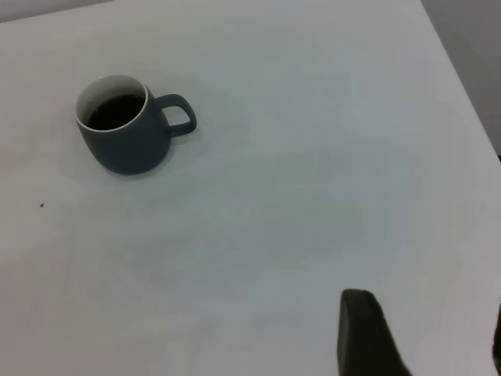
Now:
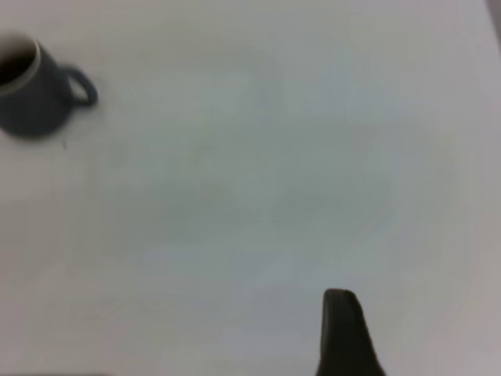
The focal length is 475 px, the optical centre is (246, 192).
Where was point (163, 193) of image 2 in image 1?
[140, 235]
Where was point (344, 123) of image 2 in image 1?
[306, 142]
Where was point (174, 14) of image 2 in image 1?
[131, 62]
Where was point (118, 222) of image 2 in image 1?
[98, 270]
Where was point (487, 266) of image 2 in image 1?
[463, 261]
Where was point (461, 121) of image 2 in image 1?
[418, 124]
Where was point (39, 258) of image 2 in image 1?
[23, 318]
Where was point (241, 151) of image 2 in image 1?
[211, 183]
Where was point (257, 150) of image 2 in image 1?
[226, 180]
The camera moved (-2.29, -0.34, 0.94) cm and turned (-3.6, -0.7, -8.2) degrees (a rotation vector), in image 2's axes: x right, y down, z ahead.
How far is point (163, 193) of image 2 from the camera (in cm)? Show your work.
Same point in image 1: (140, 235)
Lens distortion: small
Corrected for the turn = (140, 235) rotated by (3.6, 0.7, 8.2) degrees = (143, 190)
Disparity in x = 143 - 163 = -20 px
Pixels from centre = 143 - 246 = -103 px
Depth = (focal length * move right - pixels from centre * move ahead) / disparity = (475 * (-2.29) - (-103) * 0.94) / (-20) = (-1087.75 - (-96.82)) / (-20) = -990.93 / (-20) = 49.5 cm
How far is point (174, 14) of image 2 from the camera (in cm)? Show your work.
Same point in image 1: (131, 62)
Lens distortion: small
Corrected for the turn = (131, 62) rotated by (3.6, 0.7, 8.2) degrees = (157, 15)
Disparity in x = 157 - 174 = -17 px
Pixels from centre = 157 - 246 = -89 px
Depth = (focal length * move right - pixels from centre * move ahead) / disparity = (475 * (-2.29) - (-89) * 0.94) / (-17) = (-1087.75 - (-83.66)) / (-17) = -1004.09 / (-17) = 59.1 cm
